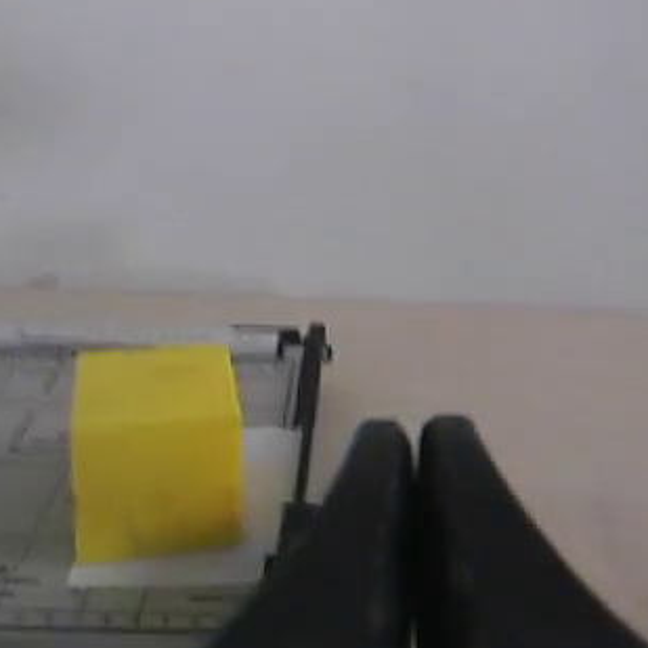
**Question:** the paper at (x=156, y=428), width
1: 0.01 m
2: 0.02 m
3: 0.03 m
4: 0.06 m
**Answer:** 4

